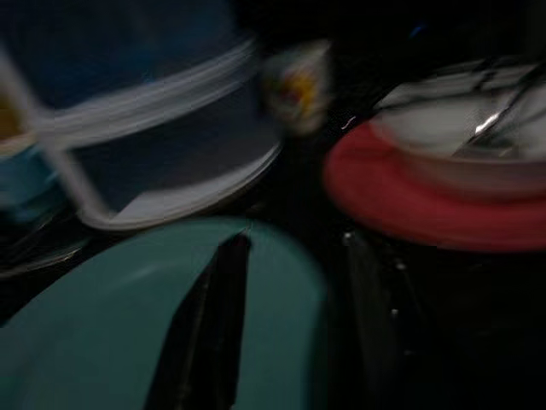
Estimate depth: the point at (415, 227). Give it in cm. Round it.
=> 22 cm
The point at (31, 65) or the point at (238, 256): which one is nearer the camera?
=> The point at (238, 256)
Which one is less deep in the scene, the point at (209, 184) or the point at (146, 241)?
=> The point at (146, 241)
